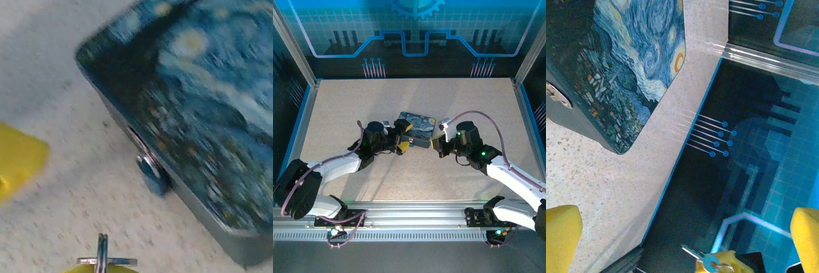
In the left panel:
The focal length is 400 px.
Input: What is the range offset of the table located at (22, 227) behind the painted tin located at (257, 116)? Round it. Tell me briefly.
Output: 9 centimeters, approximately.
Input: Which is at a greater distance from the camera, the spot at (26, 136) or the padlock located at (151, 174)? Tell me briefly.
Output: The padlock located at (151, 174).
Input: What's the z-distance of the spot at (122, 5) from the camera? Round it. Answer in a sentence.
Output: Its depth is about 40 centimeters.
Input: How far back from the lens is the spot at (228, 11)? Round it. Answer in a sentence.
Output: Its depth is about 25 centimeters.
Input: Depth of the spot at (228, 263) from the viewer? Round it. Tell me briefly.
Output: 25 centimeters, roughly.
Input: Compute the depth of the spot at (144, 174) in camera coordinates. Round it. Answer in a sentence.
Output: The camera is 27 centimeters from the spot at (144, 174).
